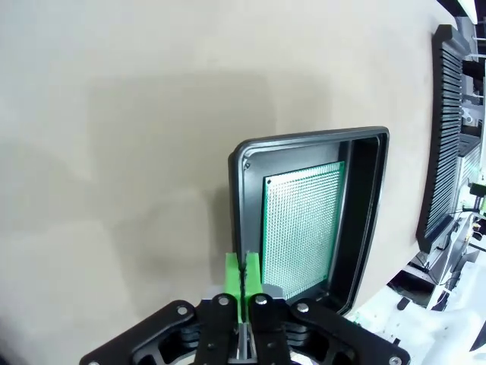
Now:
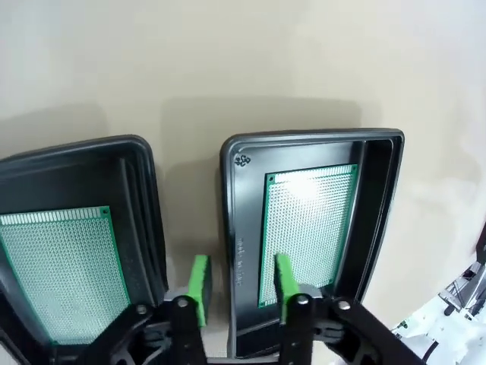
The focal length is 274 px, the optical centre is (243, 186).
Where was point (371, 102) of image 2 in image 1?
[108, 129]
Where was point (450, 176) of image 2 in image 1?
hidden
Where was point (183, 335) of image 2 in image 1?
on the gripper
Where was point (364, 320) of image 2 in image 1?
on the gripper
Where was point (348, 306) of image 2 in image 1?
on the gripper
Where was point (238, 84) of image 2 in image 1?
out of view
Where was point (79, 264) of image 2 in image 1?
out of view
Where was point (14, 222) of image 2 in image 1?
out of view
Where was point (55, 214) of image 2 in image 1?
out of view
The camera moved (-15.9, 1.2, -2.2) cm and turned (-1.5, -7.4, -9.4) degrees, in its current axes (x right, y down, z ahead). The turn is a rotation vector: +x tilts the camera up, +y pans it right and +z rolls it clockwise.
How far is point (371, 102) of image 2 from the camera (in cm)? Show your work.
In image 1: (108, 129)
Lens distortion: too large to triangulate
Estimated depth ≈ 19.0 cm
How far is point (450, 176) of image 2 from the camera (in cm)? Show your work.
In image 1: hidden, so can't triangulate
Estimated depth ≈ 29.2 cm
